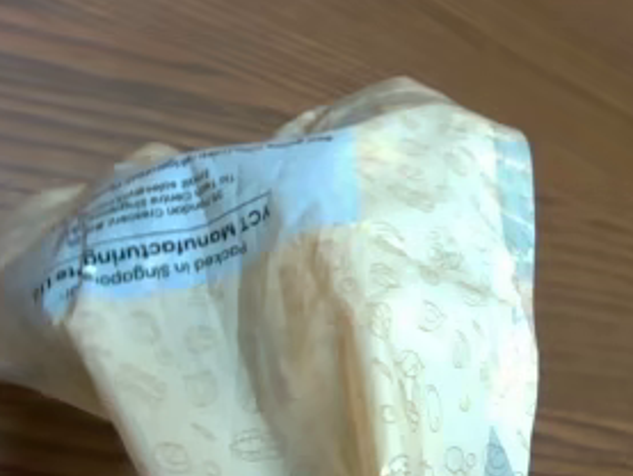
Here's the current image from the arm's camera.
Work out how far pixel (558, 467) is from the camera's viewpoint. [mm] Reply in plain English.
Pixel (558, 467) is at a depth of 329 mm.
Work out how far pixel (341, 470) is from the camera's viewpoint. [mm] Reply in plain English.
Pixel (341, 470) is at a depth of 104 mm.
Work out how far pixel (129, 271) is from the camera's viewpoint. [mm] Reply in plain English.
Pixel (129, 271) is at a depth of 127 mm.
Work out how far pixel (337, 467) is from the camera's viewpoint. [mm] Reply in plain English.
Pixel (337, 467) is at a depth of 104 mm.
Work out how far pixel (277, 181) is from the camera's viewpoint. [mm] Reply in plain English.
Pixel (277, 181) is at a depth of 127 mm.
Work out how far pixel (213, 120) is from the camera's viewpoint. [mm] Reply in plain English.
Pixel (213, 120) is at a depth of 306 mm.
